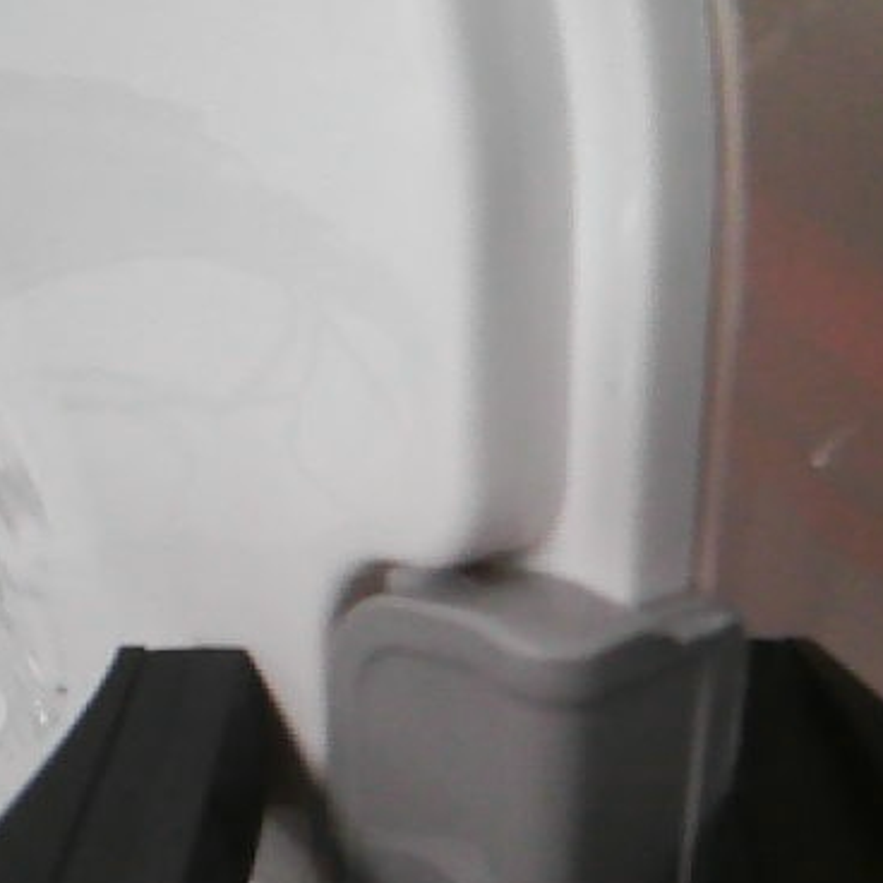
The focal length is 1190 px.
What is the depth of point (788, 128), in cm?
8.1
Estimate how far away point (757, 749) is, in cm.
9.0
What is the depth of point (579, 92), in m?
0.077
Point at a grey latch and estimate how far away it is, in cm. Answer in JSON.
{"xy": [533, 745], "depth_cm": 7.9}
